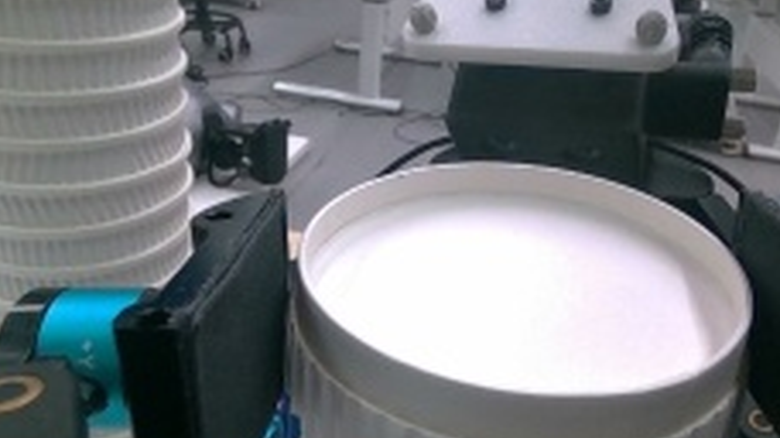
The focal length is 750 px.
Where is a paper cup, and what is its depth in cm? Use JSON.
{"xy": [521, 306], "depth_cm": 9.2}
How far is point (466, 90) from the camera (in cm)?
15.5
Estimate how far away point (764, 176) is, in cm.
253.8
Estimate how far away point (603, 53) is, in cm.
13.5
